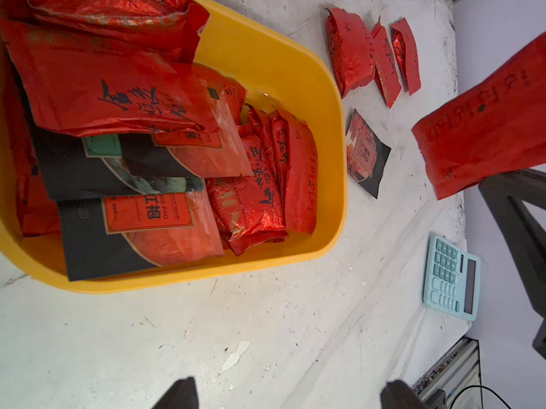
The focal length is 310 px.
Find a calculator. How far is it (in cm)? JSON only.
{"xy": [453, 284], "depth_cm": 57.3}
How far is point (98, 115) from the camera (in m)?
0.15
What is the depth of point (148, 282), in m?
0.17
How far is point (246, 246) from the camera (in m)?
0.22
